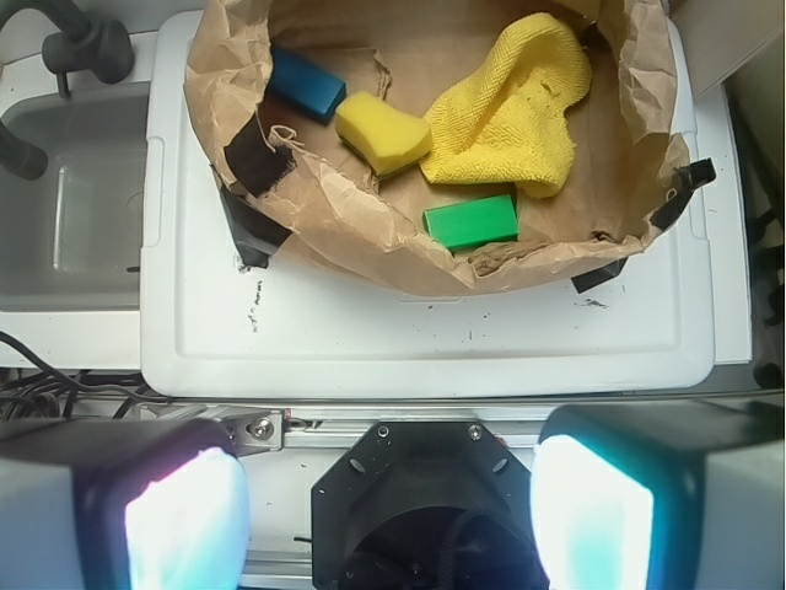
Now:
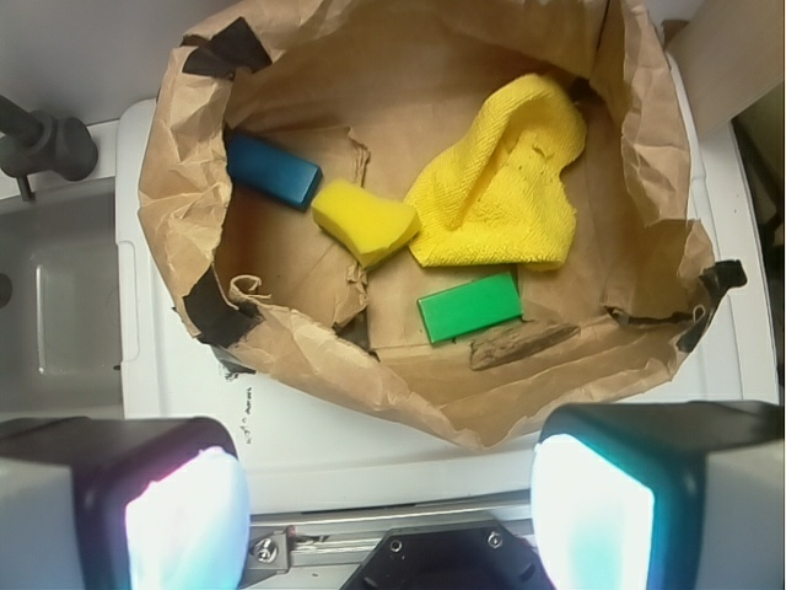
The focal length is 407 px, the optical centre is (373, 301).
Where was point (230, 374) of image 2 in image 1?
[243, 266]
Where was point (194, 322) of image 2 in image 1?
[232, 169]
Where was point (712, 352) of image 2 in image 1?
[689, 291]
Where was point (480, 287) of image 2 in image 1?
[482, 205]
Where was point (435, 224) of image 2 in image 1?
[445, 147]
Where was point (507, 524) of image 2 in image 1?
[488, 423]
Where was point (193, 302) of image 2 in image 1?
[232, 151]
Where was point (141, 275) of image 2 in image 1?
[168, 168]
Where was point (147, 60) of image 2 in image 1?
out of view
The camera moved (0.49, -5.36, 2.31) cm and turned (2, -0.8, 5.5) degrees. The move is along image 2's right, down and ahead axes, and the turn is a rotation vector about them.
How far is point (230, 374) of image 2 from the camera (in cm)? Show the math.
Same point in image 1: (243, 266)
Lens distortion: small
Corrected for the turn = (243, 266) rotated by (-2, 0.8, -5.5) degrees = (247, 293)
Disparity in y = 293 - 374 = -81 px
Pixels from centre = 293 - 301 = -8 px
Depth = (focal length × move down - pixels from centre × move ahead) / disparity = (407 × (-5.36) - (-8) × 2.31) / (-81) = (-2181.52 - (-18.48)) / (-81) = -2163.04 / (-81) = 26.7 cm
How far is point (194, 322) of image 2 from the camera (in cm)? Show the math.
Same point in image 1: (232, 169)
Lens distortion: small
Corrected for the turn = (232, 169) rotated by (-2, 0.8, -5.5) degrees = (229, 199)
Disparity in y = 199 - 322 = -123 px
Pixels from centre = 199 - 301 = -102 px
Depth = (focal length × move down - pixels from centre × move ahead) / disparity = (407 × (-5.36) - (-102) × 2.31) / (-123) = (-2181.52 - (-235.62)) / (-123) = -1945.9 / (-123) = 15.8 cm
